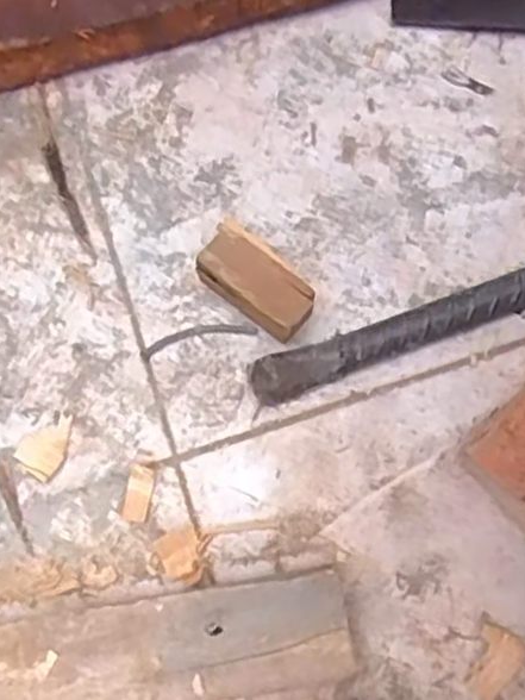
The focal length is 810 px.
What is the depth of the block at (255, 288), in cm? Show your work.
Endpoints: (207, 243), (307, 319)
True size ≈ 6.9 cm
Size in pixels = √((307 − 207)² + (319 − 243)²) = 126 px
Depth = focal length × true size ÷ size in pixels = 810 × 6.9 ÷ 126 = 44.4 cm
